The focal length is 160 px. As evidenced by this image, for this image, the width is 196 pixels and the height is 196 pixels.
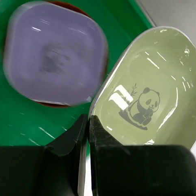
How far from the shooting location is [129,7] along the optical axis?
10.91 inches

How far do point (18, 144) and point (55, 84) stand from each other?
0.131 m

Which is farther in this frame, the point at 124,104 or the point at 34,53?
the point at 34,53

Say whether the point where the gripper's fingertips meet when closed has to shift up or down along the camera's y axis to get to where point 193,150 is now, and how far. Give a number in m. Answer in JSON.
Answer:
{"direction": "down", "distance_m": 0.130}

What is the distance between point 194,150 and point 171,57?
383 millimetres

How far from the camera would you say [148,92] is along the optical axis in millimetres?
185

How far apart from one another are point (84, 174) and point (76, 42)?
0.660ft

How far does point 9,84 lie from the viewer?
262mm

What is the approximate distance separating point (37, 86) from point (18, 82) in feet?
0.089

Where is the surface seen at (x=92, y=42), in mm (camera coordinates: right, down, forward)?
(-8, -88, 255)

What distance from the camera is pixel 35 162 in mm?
32

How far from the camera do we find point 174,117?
200 millimetres

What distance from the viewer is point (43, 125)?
0.948ft

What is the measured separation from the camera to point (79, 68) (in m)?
0.257

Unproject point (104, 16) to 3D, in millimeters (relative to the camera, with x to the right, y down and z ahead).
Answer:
(13, -157, 309)

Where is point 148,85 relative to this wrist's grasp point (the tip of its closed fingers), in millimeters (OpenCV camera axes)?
(66, -33, 34)

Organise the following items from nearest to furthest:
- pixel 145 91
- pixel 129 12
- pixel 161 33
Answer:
pixel 161 33 → pixel 145 91 → pixel 129 12

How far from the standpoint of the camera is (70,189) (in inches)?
2.61

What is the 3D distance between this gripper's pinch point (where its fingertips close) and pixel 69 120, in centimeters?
16.4

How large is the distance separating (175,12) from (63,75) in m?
0.251

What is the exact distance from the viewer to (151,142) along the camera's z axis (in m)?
0.197

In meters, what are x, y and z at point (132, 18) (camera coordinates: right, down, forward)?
(0.062, -0.144, 0.291)

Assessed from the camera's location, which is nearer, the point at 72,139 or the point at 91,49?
the point at 72,139

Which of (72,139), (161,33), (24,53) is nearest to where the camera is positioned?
(72,139)

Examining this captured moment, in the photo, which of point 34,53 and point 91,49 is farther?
point 91,49

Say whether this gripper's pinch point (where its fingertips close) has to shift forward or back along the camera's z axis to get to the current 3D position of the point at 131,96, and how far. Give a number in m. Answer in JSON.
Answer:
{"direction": "forward", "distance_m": 0.030}

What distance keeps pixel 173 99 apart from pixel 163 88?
21 millimetres
